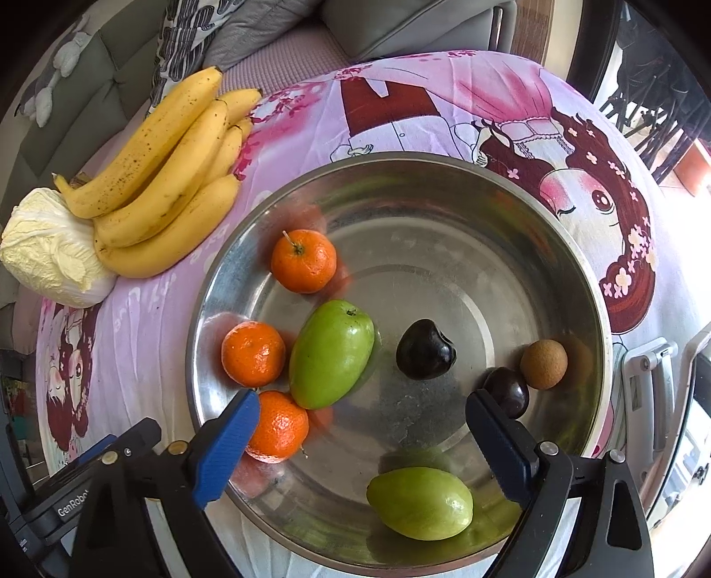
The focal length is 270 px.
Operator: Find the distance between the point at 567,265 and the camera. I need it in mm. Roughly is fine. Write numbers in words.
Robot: one hundred twelve millimetres
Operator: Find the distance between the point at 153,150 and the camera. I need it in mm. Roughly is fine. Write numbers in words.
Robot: one hundred thirty-four millimetres
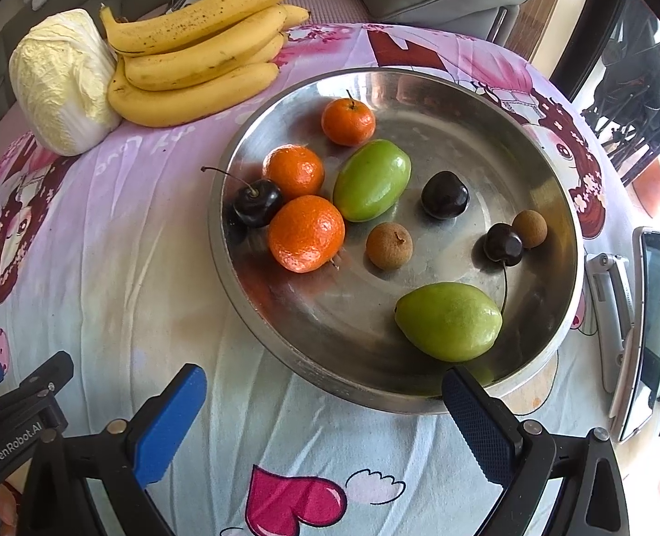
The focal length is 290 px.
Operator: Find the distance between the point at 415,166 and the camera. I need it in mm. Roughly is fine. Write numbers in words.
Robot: one hundred ninety millimetres
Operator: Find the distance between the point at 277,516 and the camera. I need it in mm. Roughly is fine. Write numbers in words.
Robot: one hundred six millimetres
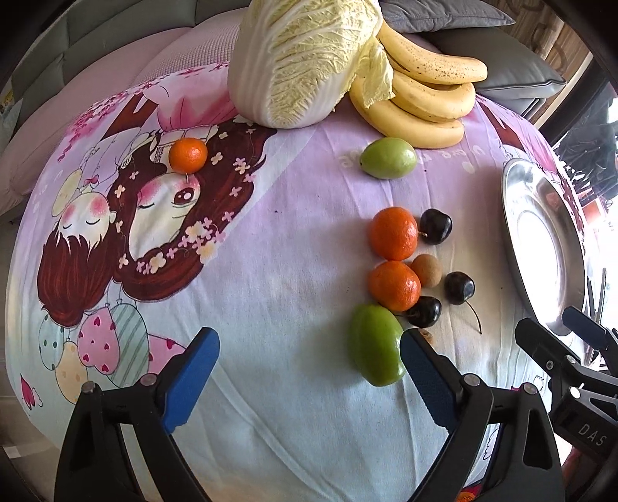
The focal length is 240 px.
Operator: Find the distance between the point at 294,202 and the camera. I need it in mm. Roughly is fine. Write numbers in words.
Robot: one hundred eighty-eight millimetres
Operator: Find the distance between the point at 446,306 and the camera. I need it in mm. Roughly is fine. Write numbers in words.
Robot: one hundred seventy-one millimetres
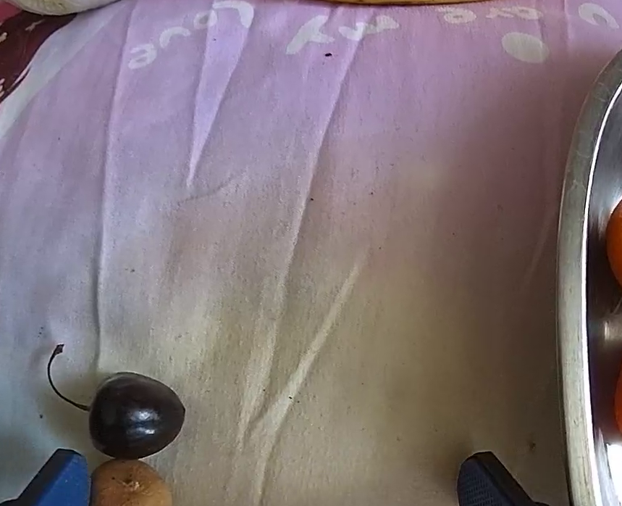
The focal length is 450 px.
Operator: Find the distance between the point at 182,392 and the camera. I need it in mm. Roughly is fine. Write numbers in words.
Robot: one hundred twenty-three millimetres
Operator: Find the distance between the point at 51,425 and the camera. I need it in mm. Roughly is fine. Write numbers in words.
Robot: one hundred twenty-three millimetres
